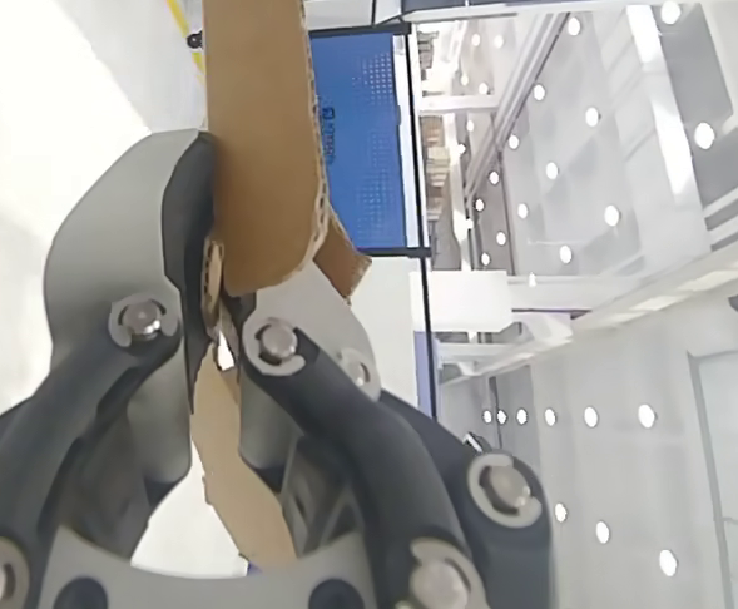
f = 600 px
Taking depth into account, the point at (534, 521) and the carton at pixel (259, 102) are 0.3 feet apart.
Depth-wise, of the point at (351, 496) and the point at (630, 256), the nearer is the point at (351, 496).
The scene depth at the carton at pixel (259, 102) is 0.4 feet.
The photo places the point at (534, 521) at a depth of 0.3 feet.
